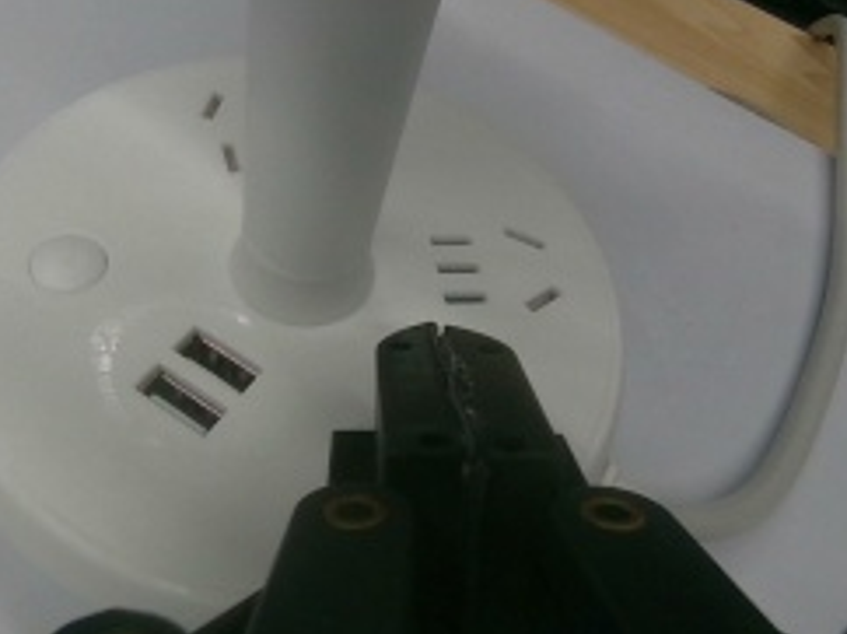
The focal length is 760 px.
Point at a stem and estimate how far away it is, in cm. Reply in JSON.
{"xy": [337, 113], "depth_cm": 8.2}
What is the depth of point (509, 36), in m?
0.23
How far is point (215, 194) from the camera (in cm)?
13.5
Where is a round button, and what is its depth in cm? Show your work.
Position in the image: (64, 257)
Endpoints: (29, 264), (106, 264)
Size in the image = 106 - 29 = 77 px
True size ≈ 1.2 cm
Depth = focal length * true size / size in the image = 760 * 1.2 / 77 = 11.8 cm
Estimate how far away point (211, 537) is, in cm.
10.4
